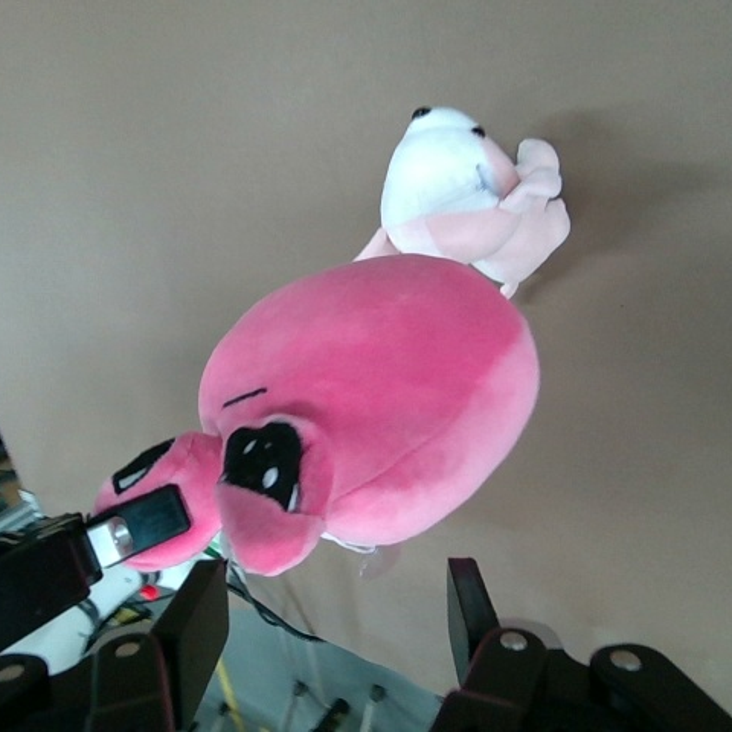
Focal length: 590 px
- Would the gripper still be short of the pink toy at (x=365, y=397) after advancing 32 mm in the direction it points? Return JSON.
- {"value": true}
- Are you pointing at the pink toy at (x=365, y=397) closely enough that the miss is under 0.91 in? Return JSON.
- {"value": false}
